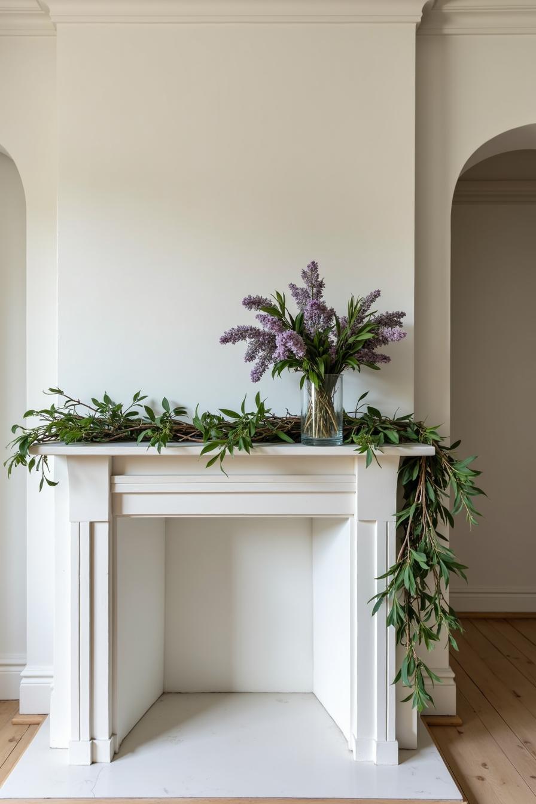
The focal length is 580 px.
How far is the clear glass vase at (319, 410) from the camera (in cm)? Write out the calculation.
Edge pixels: (325, 375), (325, 446)
Physical span ≈ 22.1 cm
Apparent span = 446 - 375 = 71 px
Distance = focal length · physical span / apparent span = 580 · 22.1 / 71 = 180.5 cm
